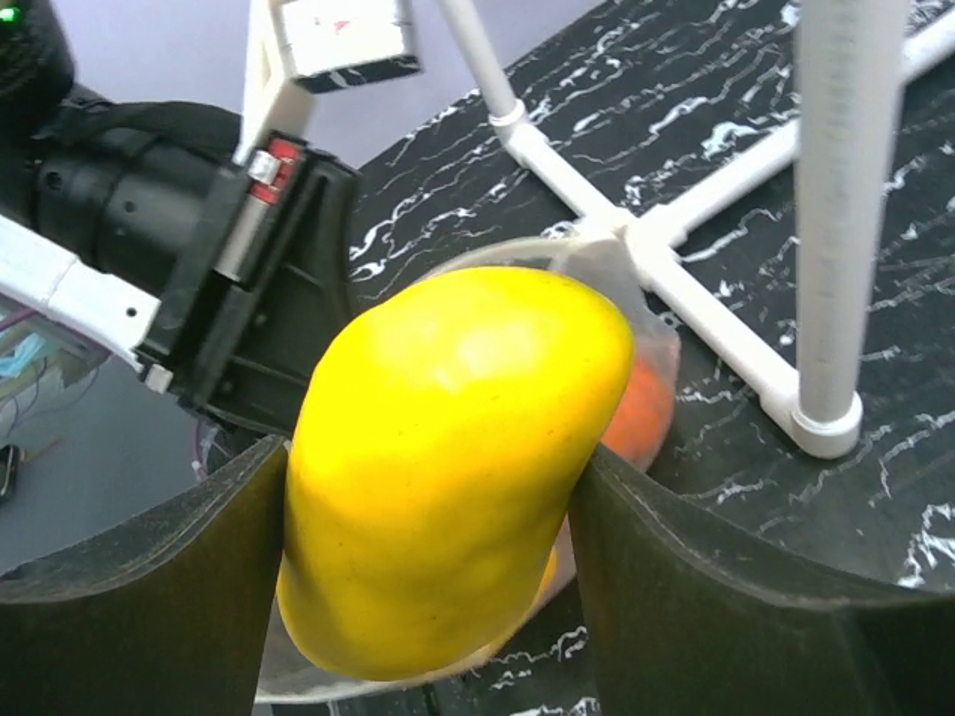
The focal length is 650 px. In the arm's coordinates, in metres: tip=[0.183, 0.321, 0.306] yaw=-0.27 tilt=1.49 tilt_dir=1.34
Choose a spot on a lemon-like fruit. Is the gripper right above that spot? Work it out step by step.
Lemon-like fruit: at (470, 385)
Going straight down, the gripper lands at: (429, 446)
Offset right in the image ≈ 0.025 m
Offset up in the image ≈ -0.012 m (measured in the arm's xy plane; from this camera angle, the point appears above the landing spot)
Image right, in the arm's axes = (cos(yaw), sin(yaw)) = (cos(-0.27), sin(-0.27)) = (0.964, -0.267)
Image up, in the arm's axes = (-sin(yaw), cos(yaw)) = (0.267, 0.964)
Move = offset right · image right + offset up · image up = 0.025 · (0.964, -0.267) + (-0.012) · (0.267, 0.964) = (0.021, -0.018) m
Goal = tip + move = (0.183, 0.321) + (0.021, -0.018) = (0.204, 0.303) m
Length of the move = √(0.021² + (-0.018)²) = 0.028 m
Lined up (within 0.02 m)? 0.028 ≥ 0.02, so no
